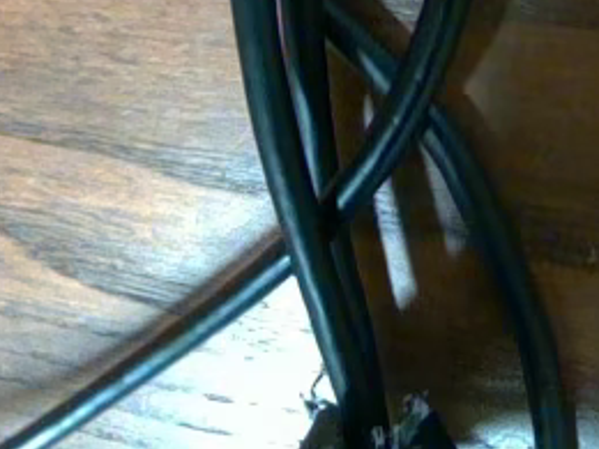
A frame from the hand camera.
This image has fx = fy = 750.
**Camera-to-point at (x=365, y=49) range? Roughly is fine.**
about 9 cm

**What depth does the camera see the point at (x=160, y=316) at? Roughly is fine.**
about 11 cm

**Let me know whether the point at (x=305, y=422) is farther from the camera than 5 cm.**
yes

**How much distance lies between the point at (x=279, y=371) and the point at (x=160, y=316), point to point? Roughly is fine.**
about 2 cm

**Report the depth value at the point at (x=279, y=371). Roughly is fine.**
about 11 cm

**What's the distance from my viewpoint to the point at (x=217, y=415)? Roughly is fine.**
about 11 cm

